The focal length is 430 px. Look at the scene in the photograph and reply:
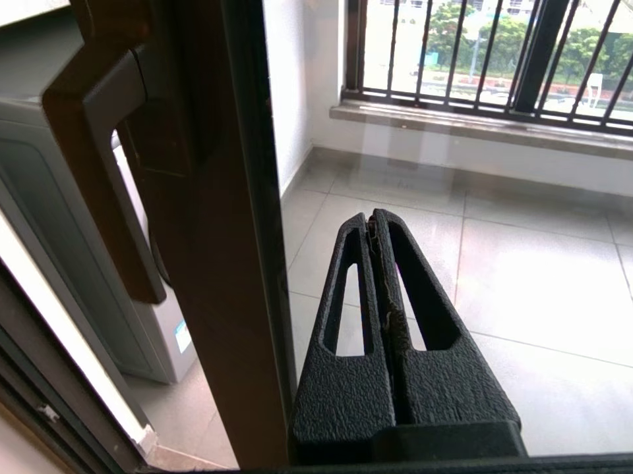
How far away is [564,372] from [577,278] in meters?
0.391

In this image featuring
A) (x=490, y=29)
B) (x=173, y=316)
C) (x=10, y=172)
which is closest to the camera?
(x=10, y=172)

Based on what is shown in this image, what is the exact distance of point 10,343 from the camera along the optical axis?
0.641 m

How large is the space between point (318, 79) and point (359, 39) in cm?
25.7

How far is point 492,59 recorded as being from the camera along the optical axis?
5.515 feet

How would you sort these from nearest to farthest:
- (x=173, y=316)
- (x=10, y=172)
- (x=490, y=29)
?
1. (x=10, y=172)
2. (x=173, y=316)
3. (x=490, y=29)

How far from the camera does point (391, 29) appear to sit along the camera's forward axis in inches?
67.73

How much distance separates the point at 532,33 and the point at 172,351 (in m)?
1.668

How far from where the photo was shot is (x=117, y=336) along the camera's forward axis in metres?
0.977

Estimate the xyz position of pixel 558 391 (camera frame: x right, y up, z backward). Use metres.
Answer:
(0.688, -0.440, -1.160)

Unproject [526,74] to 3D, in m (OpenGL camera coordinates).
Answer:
(0.845, 0.658, -1.660)

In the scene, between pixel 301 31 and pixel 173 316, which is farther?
pixel 301 31

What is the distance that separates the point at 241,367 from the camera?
373 mm

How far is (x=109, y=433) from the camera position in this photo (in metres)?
0.880

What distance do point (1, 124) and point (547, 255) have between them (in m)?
1.588

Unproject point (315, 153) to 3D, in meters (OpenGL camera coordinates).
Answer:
(-0.006, 0.388, -1.963)

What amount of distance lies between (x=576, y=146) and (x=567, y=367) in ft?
3.066

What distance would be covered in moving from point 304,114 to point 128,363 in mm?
1196

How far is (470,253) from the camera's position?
1.522m

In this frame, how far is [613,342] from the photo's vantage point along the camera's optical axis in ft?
4.131

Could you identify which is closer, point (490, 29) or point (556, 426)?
point (556, 426)

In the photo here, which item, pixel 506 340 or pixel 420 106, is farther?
pixel 420 106

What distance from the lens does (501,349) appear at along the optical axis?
1.251 meters
